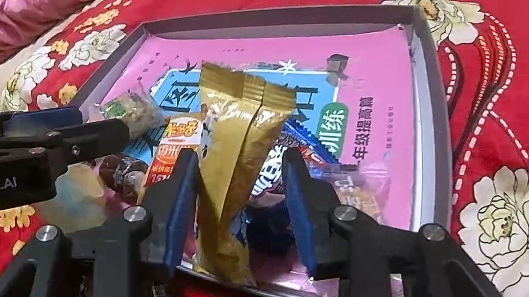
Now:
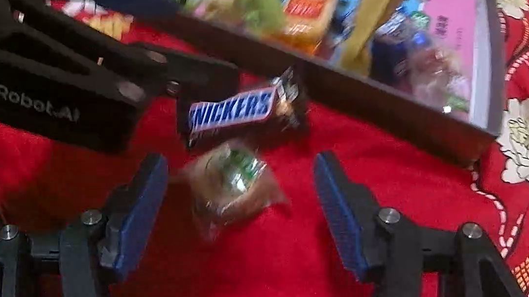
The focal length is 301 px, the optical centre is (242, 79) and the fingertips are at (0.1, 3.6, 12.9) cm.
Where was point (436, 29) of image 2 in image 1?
[358, 124]
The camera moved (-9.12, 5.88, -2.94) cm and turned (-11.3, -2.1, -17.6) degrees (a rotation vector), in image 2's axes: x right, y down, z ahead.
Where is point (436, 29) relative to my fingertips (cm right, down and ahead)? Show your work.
Match in image 1: (358, 124)
Lens distortion: too large to triangulate
Estimated depth ≈ 21.6 cm
Right of the camera ≈ 16.6 cm
Down from the camera ≈ -4.2 cm
Offset = (right, down, depth) - fingertips = (16.6, -4.2, 21.6) - (0.1, 3.6, 12.9) = (16.5, -7.8, 8.7) cm
Would closing now pinch that exact spot? no
